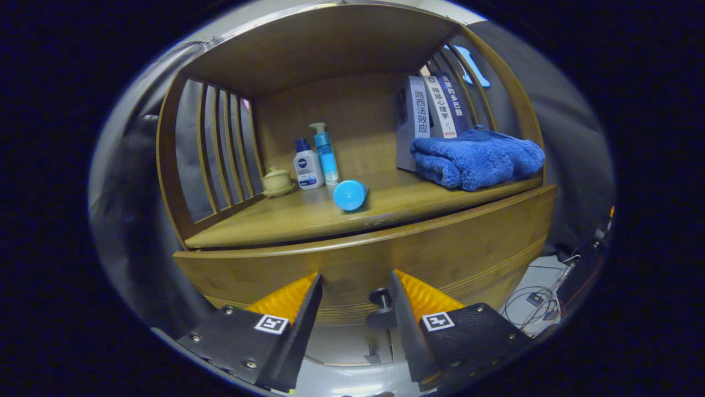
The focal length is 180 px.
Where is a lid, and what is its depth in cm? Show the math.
Position in the image: (351, 191)
Edge pixels: (333, 195), (365, 195)
Size in pixels = 365 − 333 = 32 px
Physical size ≈ 3.0 cm
Depth = focal length × physical size ÷ size in pixels = 180 × 3.0 ÷ 32 = 16.9 cm
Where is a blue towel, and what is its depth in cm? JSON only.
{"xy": [471, 161], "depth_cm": 14.8}
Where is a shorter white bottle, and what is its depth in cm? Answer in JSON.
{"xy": [307, 164], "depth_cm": 39.4}
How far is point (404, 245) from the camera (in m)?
0.132
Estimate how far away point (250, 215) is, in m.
0.251
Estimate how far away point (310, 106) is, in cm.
43.2
